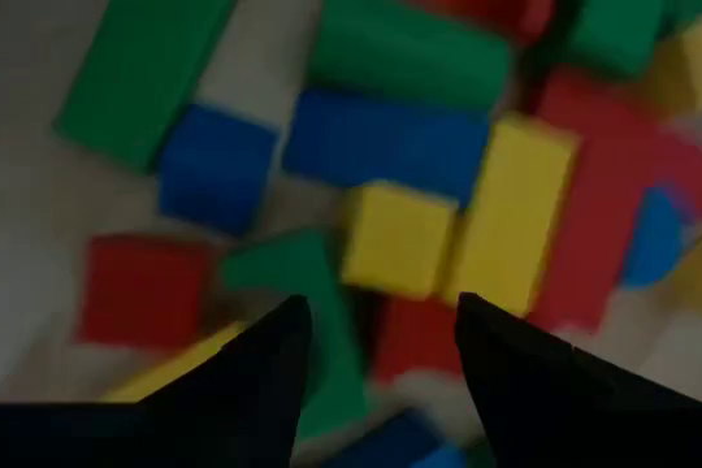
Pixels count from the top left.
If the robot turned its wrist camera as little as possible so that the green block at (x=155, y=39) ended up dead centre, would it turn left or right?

left

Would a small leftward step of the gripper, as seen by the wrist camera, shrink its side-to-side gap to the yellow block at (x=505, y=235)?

no

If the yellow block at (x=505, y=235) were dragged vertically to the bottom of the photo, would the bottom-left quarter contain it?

no

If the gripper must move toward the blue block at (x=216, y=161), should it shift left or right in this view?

left

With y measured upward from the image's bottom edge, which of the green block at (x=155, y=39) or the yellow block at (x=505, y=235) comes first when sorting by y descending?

the green block

